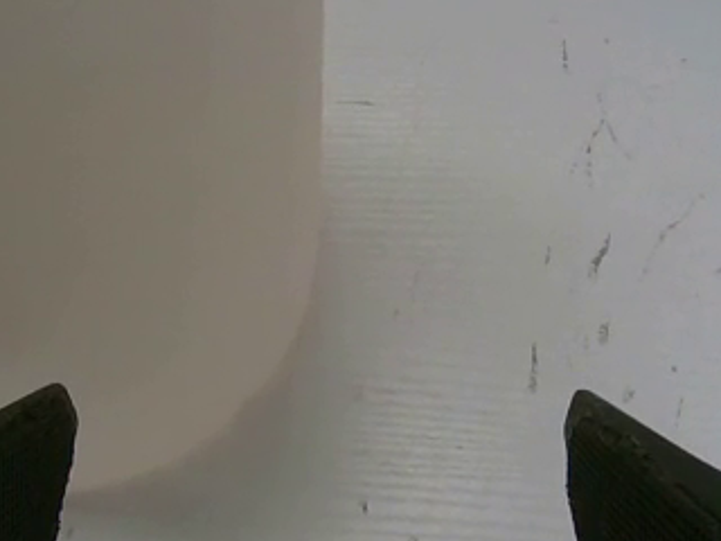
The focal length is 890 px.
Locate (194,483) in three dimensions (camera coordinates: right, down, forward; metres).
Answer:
(-0.047, 0.060, 0.246)

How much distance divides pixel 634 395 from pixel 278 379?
0.343ft

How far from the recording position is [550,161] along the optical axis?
0.295 metres

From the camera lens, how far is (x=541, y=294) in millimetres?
272

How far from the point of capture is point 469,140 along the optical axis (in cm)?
29.9

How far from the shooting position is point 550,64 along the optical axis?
314 millimetres

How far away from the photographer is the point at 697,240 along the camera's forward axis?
281 mm

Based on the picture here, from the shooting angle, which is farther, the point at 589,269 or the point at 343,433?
the point at 589,269

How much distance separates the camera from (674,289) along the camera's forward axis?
0.896 feet

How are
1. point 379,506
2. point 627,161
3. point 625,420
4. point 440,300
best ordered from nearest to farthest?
point 625,420 < point 379,506 < point 440,300 < point 627,161

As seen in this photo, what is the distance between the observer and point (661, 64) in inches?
12.35

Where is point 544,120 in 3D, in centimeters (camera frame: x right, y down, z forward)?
(6.2, -5.1, 30.3)

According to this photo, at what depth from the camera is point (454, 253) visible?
279mm

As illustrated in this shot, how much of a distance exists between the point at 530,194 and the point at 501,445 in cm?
8.5

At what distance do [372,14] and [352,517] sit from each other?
7.13 inches

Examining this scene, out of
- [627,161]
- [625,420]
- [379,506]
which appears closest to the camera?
[625,420]

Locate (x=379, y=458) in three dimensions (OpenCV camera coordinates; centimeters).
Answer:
(0.5, 5.4, 24.9)

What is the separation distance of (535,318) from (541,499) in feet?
0.181

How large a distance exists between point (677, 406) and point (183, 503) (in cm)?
14.4

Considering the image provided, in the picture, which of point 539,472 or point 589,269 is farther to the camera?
point 589,269

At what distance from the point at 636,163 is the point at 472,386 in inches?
3.84

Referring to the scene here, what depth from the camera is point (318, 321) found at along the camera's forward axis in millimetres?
268

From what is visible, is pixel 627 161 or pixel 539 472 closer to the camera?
pixel 539 472
